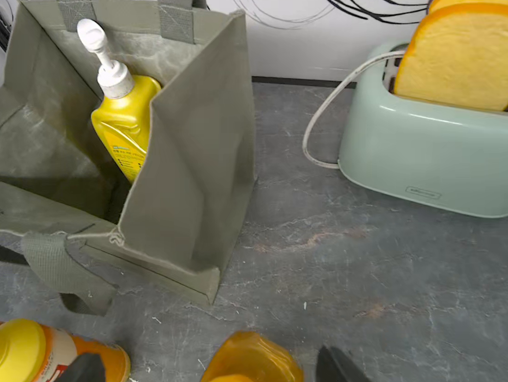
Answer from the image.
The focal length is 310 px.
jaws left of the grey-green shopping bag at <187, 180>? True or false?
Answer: False
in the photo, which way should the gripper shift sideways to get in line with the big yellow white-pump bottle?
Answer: left
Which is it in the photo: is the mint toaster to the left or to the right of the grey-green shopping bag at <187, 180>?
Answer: right
